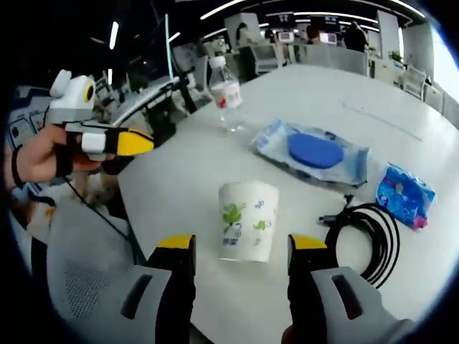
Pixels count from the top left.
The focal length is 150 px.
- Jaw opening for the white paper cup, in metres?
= 0.055
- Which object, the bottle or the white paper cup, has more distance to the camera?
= bottle
